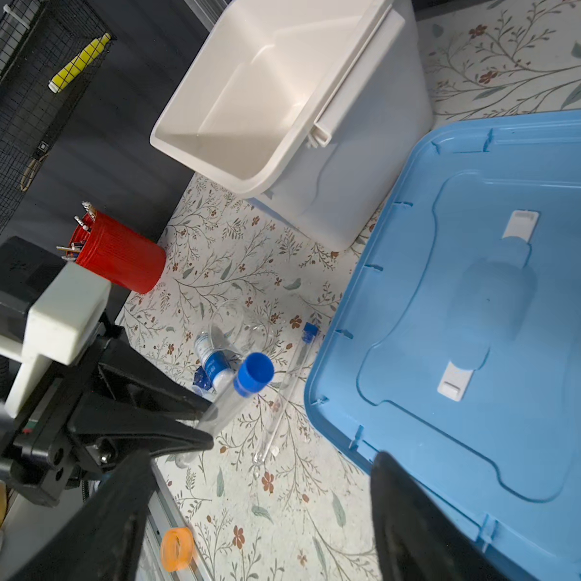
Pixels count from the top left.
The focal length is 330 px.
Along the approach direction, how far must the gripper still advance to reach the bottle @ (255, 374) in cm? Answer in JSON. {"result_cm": 5.6}
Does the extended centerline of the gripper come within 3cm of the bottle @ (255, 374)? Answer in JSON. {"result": true}
